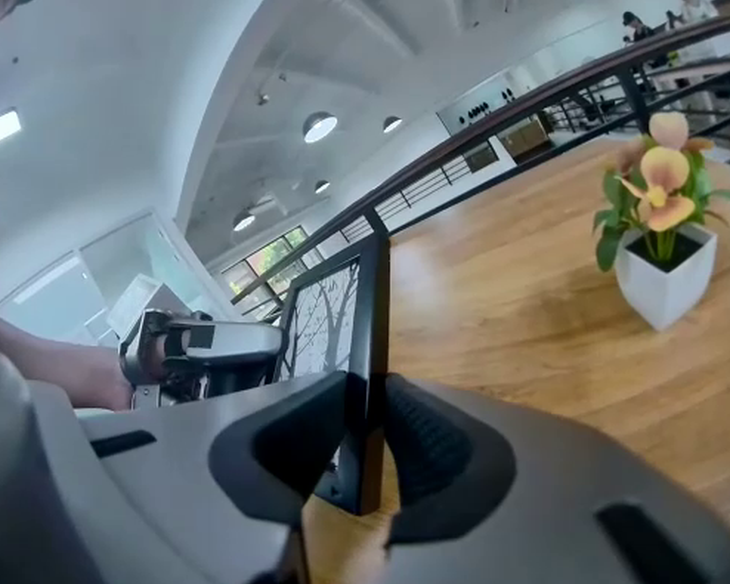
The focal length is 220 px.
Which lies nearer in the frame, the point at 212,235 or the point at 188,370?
the point at 188,370

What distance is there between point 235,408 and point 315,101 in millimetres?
4805

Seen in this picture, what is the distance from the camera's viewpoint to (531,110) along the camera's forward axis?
1.669ft

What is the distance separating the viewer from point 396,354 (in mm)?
305

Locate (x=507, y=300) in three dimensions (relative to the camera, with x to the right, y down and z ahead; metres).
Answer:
(0.177, 0.014, 0.251)

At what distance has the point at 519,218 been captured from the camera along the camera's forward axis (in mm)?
383

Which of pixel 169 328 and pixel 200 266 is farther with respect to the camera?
pixel 200 266

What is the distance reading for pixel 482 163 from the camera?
4384 mm

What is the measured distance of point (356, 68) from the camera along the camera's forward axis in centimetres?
287.9

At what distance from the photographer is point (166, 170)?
1.586 metres

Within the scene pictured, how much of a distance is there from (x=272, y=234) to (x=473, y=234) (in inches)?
222.21

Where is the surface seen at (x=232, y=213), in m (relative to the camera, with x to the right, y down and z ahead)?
(-2.938, -1.678, 4.313)

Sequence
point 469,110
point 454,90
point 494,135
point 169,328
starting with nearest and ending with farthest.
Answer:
point 169,328
point 494,135
point 454,90
point 469,110

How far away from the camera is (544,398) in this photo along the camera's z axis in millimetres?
141

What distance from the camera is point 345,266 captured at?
0.143 meters

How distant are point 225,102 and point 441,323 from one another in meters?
1.803

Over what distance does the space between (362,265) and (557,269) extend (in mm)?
259

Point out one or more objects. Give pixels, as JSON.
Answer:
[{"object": "white pot", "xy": [658, 250]}]
